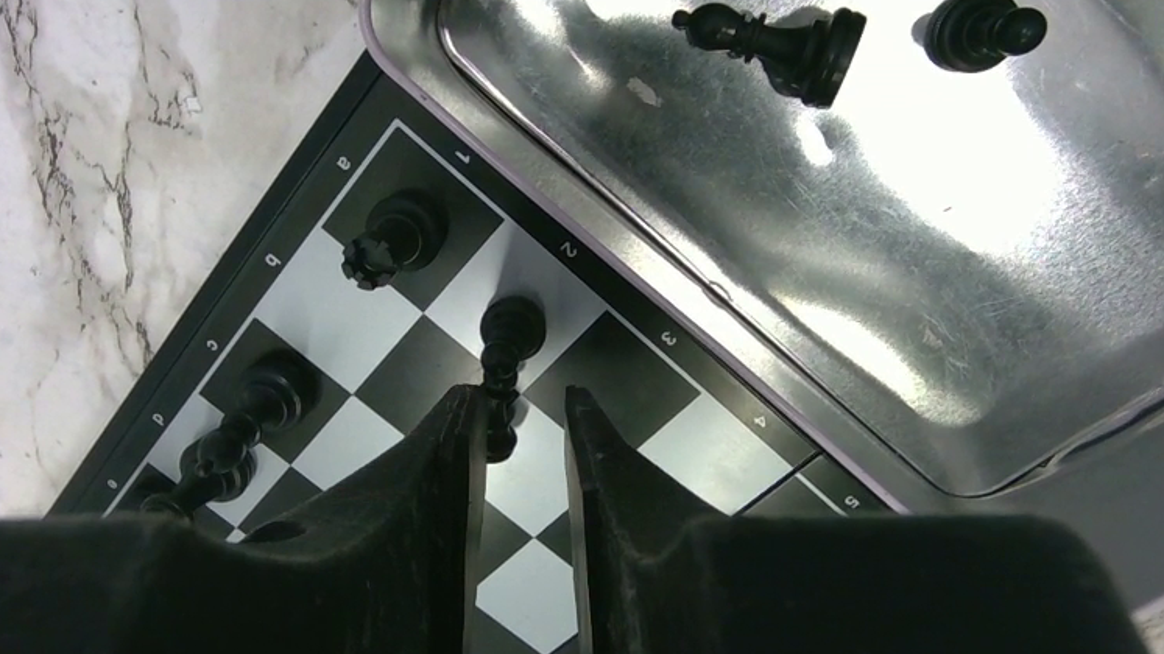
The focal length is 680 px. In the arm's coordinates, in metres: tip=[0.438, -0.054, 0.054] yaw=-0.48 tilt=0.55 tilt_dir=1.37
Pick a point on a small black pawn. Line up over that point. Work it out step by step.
Small black pawn: pixel (982, 31)
Spot straight below the gripper: (539, 367)
Error right in the picture ≈ 0.088 m
Error up in the picture ≈ 0.075 m
Picture right, in the arm's axes = (cos(yaw), sin(yaw)) = (cos(-0.48), sin(-0.48)) = (0.887, -0.462)
Picture up, in the arm's axes = (-sin(yaw), cos(yaw)) = (0.462, 0.887)
Move = error right * picture right + error up * picture up = 0.088 * (0.887, -0.462) + 0.075 * (0.462, 0.887) = (0.113, 0.026) m
Target = tip + move = (0.438, -0.054) + (0.113, 0.026) = (0.551, -0.028) m
Length of the move = sqrt(0.113^2 + 0.026^2) = 0.116 m
Already lined up (within 0.02 m)? 0.116 >= 0.02, so no
